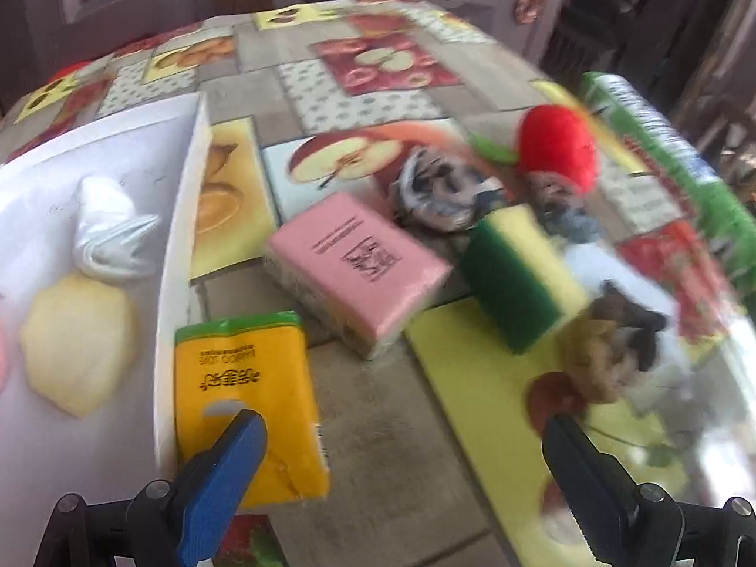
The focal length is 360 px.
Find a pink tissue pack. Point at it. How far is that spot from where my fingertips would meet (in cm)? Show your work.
Where the fingertips would meet: at (402, 416), depth ≈ 13.1 cm
Pink tissue pack: at (364, 276), depth ≈ 14.8 cm
Ahead = object depth - fingertip depth = 14.8 - 13.1 = 1.7 cm
Right of the fingertips ≈ -1.6 cm
Down from the fingertips ≈ -5.4 cm
Total distance = sqrt(ahead^2 + right^2 + down^2) = sqrt(1.7^2 + (-1.6)^2 + (-5.4)^2) = 5.9 cm
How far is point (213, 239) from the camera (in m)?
0.179
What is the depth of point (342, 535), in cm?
12.3
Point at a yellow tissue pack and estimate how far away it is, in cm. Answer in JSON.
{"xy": [233, 363], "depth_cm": 12.1}
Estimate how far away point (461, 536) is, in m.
0.128
